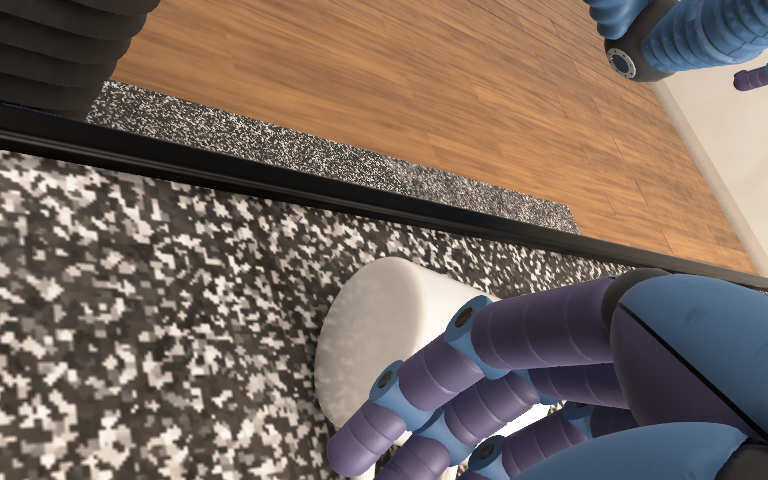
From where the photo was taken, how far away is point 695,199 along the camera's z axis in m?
4.169

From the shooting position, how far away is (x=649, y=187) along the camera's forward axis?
12.155ft

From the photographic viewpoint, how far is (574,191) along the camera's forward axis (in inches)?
117.93

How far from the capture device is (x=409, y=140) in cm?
229.0

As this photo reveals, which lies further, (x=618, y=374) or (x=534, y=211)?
(x=534, y=211)

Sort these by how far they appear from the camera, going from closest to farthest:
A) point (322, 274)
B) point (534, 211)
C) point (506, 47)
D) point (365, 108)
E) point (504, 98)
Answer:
1. point (322, 274)
2. point (365, 108)
3. point (534, 211)
4. point (504, 98)
5. point (506, 47)

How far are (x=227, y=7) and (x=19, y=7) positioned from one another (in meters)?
1.296

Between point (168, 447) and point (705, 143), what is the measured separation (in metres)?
4.852

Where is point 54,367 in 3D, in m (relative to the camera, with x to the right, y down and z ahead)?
(-0.124, 0.048, 0.268)

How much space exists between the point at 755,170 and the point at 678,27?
3999 millimetres

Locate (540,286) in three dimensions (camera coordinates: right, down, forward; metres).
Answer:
(0.122, 0.036, 0.553)

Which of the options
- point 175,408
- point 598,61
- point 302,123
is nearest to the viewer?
point 175,408

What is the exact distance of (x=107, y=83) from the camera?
59.93 inches

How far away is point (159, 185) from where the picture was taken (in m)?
0.348

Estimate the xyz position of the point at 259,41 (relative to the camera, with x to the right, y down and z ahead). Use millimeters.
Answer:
(-351, -560, 2012)

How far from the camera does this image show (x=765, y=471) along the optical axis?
0.078m

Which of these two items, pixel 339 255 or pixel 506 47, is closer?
pixel 339 255

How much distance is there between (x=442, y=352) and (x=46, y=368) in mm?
164

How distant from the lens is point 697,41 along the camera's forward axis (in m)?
0.813

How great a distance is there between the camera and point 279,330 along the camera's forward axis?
0.352 meters

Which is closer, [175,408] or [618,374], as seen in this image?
[618,374]

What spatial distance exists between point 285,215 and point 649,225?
328.3 cm

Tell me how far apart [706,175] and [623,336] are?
16.040ft
